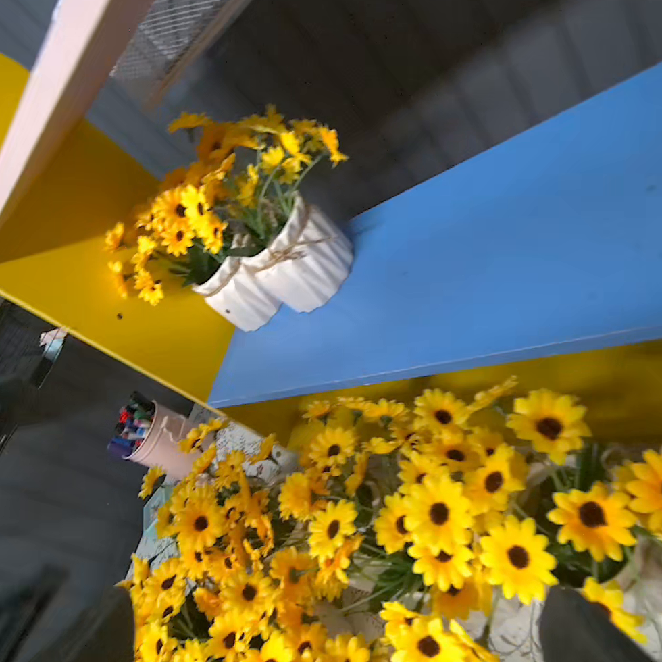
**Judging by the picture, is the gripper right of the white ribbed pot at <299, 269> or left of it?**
right

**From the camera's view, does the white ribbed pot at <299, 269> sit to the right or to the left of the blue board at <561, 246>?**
left

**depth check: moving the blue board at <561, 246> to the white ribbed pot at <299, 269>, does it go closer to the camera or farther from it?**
farther

